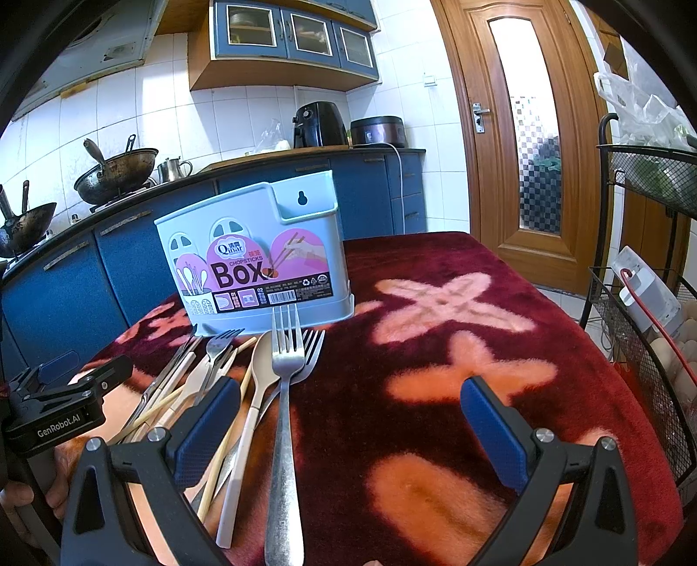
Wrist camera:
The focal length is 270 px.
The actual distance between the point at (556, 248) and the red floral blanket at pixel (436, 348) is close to 58 in.
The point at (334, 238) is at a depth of 9 in.
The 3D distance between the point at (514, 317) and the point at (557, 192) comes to 54 in.
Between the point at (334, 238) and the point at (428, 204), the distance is 60 in.
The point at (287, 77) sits 40 in from the camera.
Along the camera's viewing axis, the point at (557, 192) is 39 in out.
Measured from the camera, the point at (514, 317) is 8 in away.
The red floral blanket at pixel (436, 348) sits 7 in from the camera.
